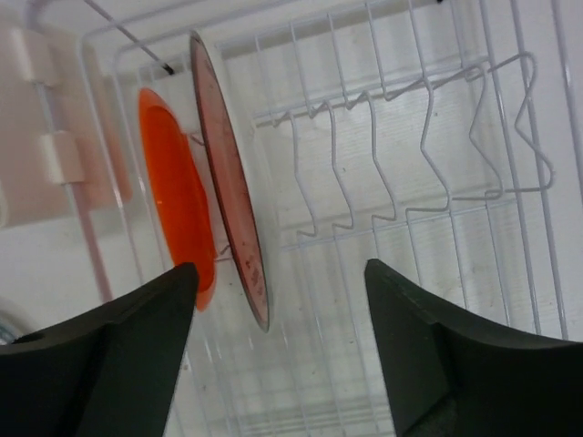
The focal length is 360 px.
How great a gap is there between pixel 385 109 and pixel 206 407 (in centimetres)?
32.2

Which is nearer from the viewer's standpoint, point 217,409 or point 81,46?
point 81,46

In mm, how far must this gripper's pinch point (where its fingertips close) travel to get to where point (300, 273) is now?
174

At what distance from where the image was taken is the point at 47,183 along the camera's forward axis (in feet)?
0.667

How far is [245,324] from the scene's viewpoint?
333 mm

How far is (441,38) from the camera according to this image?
0.925 ft

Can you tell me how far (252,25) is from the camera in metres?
0.295

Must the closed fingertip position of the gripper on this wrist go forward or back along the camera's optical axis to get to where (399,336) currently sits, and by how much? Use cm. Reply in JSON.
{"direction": "back", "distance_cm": 4.6}

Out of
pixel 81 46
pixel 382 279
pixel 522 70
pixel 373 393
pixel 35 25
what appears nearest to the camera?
pixel 382 279

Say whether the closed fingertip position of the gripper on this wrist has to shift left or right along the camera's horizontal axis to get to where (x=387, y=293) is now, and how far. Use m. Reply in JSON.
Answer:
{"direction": "right", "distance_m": 0.035}

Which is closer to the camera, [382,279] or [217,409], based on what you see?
[382,279]

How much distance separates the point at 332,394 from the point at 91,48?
346 millimetres

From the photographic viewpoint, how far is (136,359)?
0.092 m

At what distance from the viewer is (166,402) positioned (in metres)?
0.113

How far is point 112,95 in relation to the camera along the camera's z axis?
315mm

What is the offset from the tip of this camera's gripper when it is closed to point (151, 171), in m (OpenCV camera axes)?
(-0.063, -0.043, 0.024)

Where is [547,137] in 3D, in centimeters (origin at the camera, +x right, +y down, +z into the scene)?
(20.2, -6.7, 28.3)

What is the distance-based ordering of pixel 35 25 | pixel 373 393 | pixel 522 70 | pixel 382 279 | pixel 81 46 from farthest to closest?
pixel 373 393 → pixel 522 70 → pixel 81 46 → pixel 35 25 → pixel 382 279

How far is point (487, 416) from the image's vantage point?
60 millimetres

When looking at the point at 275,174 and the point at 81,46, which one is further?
the point at 275,174

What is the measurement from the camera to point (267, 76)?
300 millimetres

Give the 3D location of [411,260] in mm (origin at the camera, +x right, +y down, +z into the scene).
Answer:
(101, 34, 309)

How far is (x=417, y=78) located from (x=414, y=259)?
0.149 metres

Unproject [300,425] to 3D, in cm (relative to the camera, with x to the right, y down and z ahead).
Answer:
(0.7, 19.5, 34.1)

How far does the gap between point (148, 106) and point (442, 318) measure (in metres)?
0.180

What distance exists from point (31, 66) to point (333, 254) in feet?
0.805

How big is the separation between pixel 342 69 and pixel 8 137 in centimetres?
23.2
